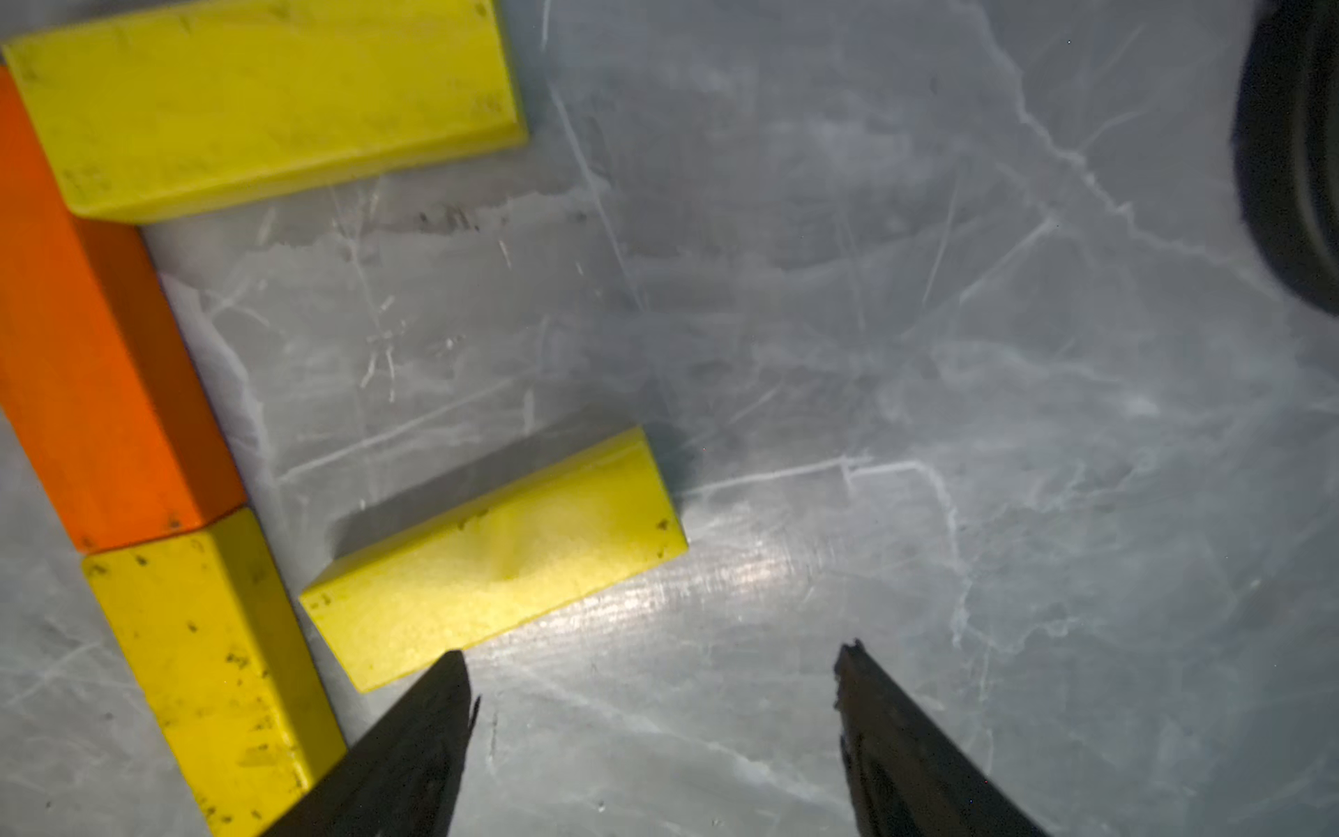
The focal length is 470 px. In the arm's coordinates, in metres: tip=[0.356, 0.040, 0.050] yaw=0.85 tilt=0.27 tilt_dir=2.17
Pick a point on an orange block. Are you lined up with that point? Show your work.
Orange block: at (104, 405)
Going straight down, the gripper lands at: (649, 571)
Error right in the picture ≈ -0.117 m
Error up in the picture ≈ 0.048 m
Picture right, in the arm's axes = (cos(yaw), sin(yaw)) = (cos(0.85), sin(0.85)) = (0.660, 0.751)
Picture up, in the arm's axes = (-sin(yaw), cos(yaw)) = (-0.751, 0.660)
Move = error right · picture right + error up · picture up = -0.117 · (0.660, 0.751) + 0.048 · (-0.751, 0.660) = (-0.113, -0.056) m
New position = tip + move = (0.356, 0.040) + (-0.113, -0.056) = (0.243, -0.016) m
Length of the move = √((-0.113)² + (-0.056)²) = 0.126 m
Lined up (within 0.02 m)? 0.126 ≥ 0.02, so no
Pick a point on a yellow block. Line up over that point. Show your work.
Yellow block: at (579, 527)
Going straight down, the gripper lands at: (649, 571)
Error right in the picture ≈ -0.017 m
Error up in the picture ≈ 0.020 m
Picture right, in the arm's axes = (cos(yaw), sin(yaw)) = (cos(0.85), sin(0.85)) = (0.660, 0.751)
Picture up, in the arm's axes = (-sin(yaw), cos(yaw)) = (-0.751, 0.660)
Move = error right · picture right + error up · picture up = -0.017 · (0.660, 0.751) + 0.020 · (-0.751, 0.660) = (-0.026, 0.000) m
New position = tip + move = (0.356, 0.040) + (-0.026, 0.000) = (0.330, 0.040) m
Length of the move = √((-0.026)² + 0.000²) = 0.026 m
Lined up already (within 0.02 m)? 0.026 ≥ 0.02, so no
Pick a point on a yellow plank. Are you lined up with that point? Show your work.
Yellow plank: at (192, 597)
Going straight down, the gripper lands at: (649, 571)
Error right in the picture ≈ -0.107 m
Error up in the picture ≈ 0.006 m (as if seen from straight overhead; perspective puts the point's pixel below the landing spot)
Picture right, in the arm's axes = (cos(yaw), sin(yaw)) = (cos(0.85), sin(0.85)) = (0.660, 0.751)
Picture up, in the arm's axes = (-sin(yaw), cos(yaw)) = (-0.751, 0.660)
Move = error right · picture right + error up · picture up = -0.107 · (0.660, 0.751) + 0.006 · (-0.751, 0.660) = (-0.075, -0.076) m
New position = tip + move = (0.356, 0.040) + (-0.075, -0.076) = (0.281, -0.036) m
Length of the move = √((-0.075)² + (-0.076)²) = 0.107 m
Lined up (within 0.02 m)? 0.107 ≥ 0.02, so no
